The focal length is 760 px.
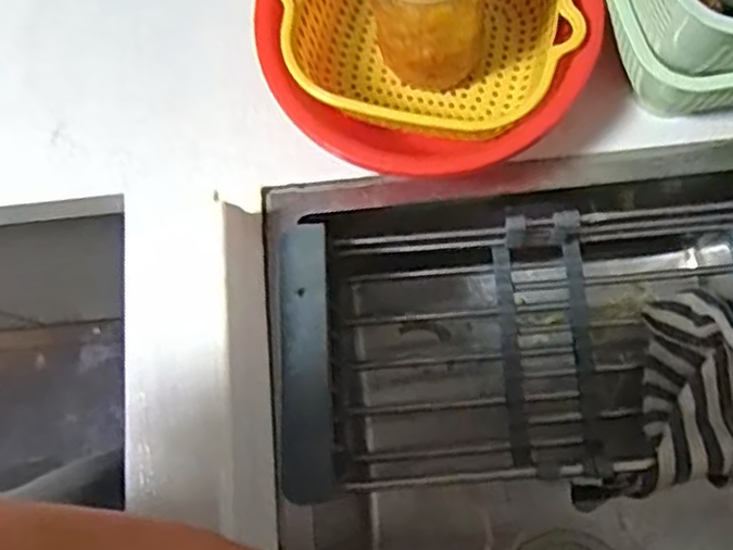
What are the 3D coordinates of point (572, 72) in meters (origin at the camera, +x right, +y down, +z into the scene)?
(0.135, -0.132, 0.482)

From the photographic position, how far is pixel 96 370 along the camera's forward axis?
1.32 meters

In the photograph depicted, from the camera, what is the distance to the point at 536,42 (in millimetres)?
552

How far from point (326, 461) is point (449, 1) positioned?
31.4 centimetres

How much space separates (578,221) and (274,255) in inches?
8.76

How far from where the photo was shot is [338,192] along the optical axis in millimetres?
562

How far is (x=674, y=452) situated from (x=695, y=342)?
107mm

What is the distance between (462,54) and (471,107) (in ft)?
0.13

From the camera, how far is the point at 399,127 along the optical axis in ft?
1.75

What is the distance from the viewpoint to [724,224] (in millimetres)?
566

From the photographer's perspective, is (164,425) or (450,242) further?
(450,242)

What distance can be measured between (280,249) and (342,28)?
176 mm

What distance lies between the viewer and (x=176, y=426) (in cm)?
53.4

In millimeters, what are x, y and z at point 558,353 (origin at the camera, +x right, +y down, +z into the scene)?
(152, 62, 591)

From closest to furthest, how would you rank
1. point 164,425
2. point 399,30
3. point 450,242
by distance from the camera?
point 399,30 < point 164,425 < point 450,242

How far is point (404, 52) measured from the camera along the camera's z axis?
50.7 centimetres

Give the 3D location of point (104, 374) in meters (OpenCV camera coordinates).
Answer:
(-0.421, 0.161, 1.318)

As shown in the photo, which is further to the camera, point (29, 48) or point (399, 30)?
point (29, 48)

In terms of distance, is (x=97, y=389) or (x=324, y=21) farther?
(x=97, y=389)

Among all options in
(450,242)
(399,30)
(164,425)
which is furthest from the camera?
(450,242)

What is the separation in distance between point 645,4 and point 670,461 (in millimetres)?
296

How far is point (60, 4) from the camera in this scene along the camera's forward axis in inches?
24.37

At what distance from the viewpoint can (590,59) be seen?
0.48 metres
